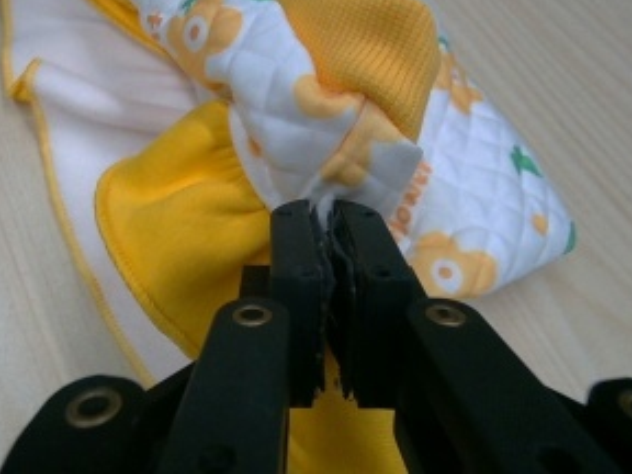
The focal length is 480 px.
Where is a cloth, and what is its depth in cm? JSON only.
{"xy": [189, 55], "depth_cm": 11.6}
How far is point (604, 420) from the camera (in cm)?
5.4
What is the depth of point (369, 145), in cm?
9.4
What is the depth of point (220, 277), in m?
0.10
